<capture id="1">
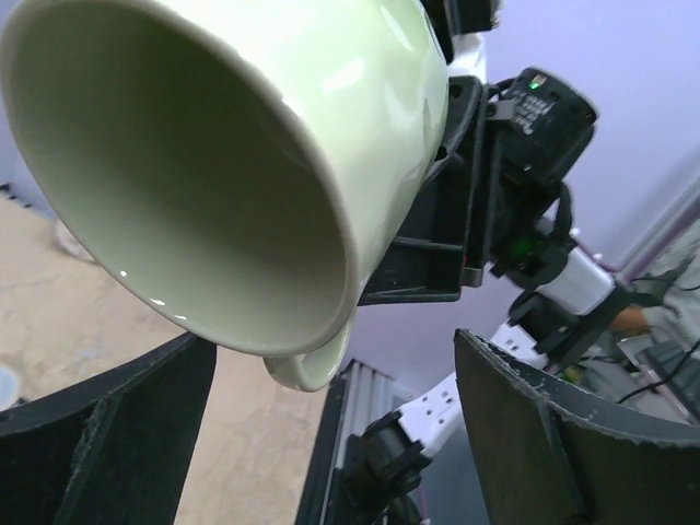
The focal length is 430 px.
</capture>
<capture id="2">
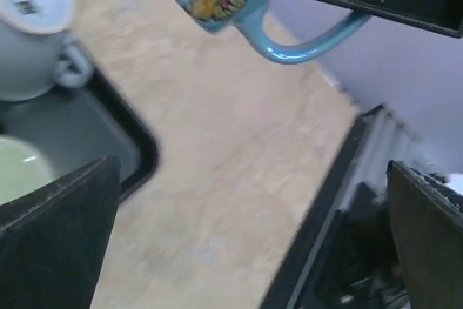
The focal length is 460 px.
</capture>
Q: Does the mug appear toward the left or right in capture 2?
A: left
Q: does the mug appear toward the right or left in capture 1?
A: left
